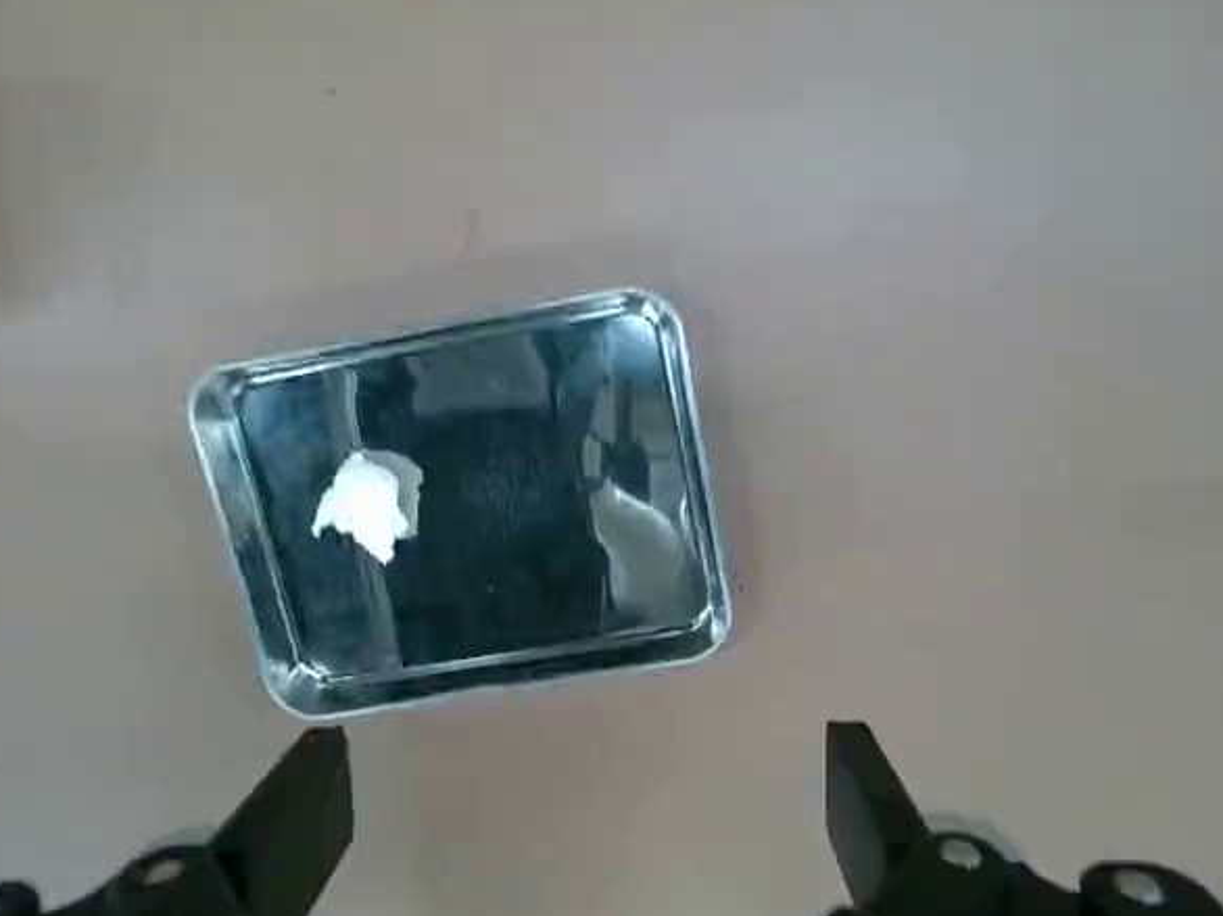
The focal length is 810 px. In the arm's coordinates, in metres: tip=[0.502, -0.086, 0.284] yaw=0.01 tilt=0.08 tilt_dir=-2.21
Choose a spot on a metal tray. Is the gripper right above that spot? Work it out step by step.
Metal tray: pixel (564, 551)
Spot straight below the gripper: (649, 454)
Offset right in the picture ≈ -0.047 m
Offset up in the picture ≈ -0.055 m
Picture right, in the arm's axes = (cos(yaw), sin(yaw)) = (cos(0.01), sin(0.01)) = (1.000, 0.010)
Picture up, in the arm's axes = (-sin(yaw), cos(yaw)) = (-0.010, 1.000)
Move = offset right × picture right + offset up × picture up = -0.047 × (1.000, 0.010) + (-0.055) × (-0.010, 1.000) = (-0.046, -0.055) m
New position = tip + move = (0.502, -0.086) + (-0.046, -0.055) = (0.456, -0.141) m
Length of the move = √((-0.046)² + (-0.055)²) = 0.072 m
Lined up (within 0.02 m)? 0.072 ≥ 0.02, so no
